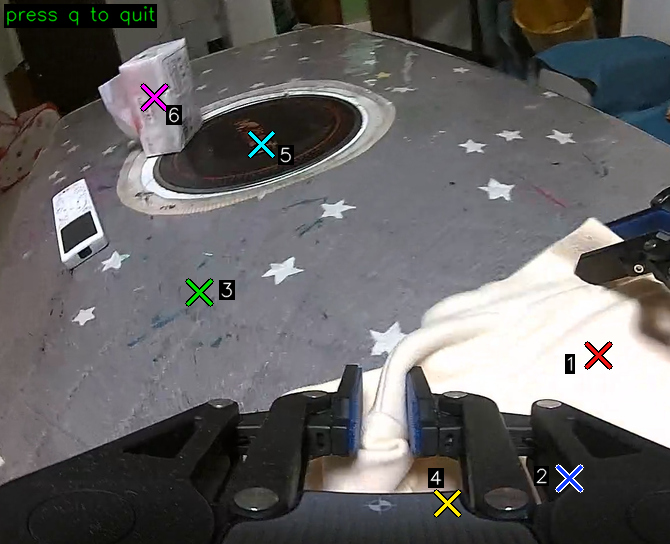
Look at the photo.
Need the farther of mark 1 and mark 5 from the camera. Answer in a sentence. The farther one is mark 5.
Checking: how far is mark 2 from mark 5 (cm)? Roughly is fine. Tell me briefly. Straight line: 43 cm.
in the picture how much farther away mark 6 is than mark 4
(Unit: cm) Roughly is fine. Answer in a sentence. My estimate is 35 cm.
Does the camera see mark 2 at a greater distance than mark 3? nope
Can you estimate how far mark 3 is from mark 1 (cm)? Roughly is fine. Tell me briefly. Best guess: 23 cm.
